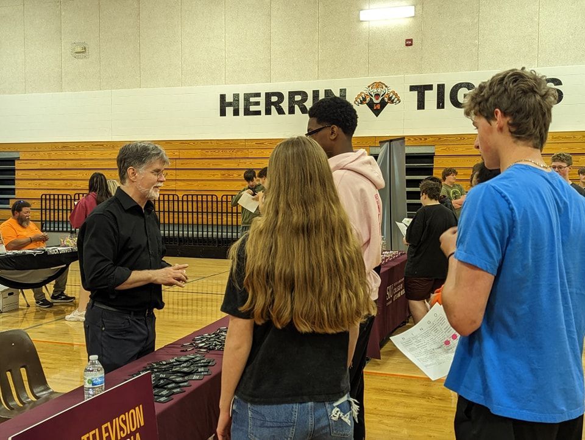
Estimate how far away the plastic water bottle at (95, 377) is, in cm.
198.6
